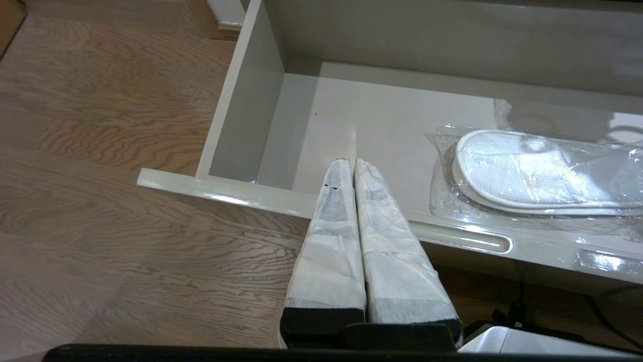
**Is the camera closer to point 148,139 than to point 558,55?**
No.

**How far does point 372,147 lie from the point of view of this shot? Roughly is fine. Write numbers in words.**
Five hundred thirty-two millimetres.

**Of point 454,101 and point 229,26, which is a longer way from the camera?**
Point 229,26.

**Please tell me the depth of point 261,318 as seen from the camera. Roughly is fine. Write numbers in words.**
Eight hundred fifty millimetres.

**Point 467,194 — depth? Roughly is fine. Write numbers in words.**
Four hundred seventy-three millimetres.

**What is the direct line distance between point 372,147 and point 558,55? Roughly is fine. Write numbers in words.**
Two hundred eighty-five millimetres.

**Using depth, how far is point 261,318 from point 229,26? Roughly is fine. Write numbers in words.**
Nine hundred twenty-two millimetres.

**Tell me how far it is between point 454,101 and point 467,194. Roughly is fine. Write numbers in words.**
One hundred sixty-four millimetres.

